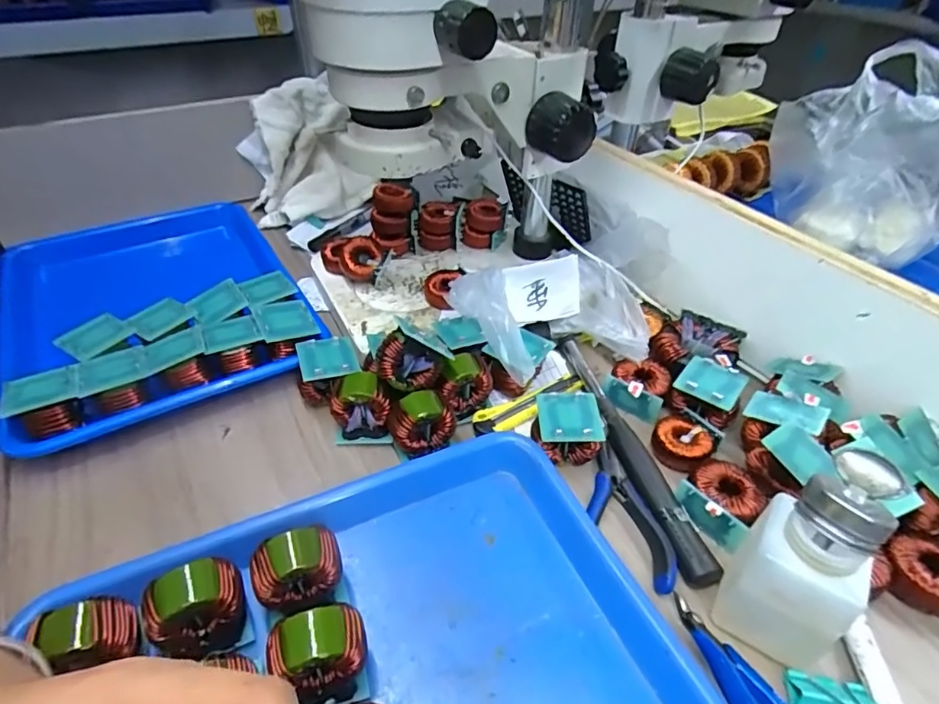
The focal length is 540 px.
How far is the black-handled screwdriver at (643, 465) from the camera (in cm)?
42.7
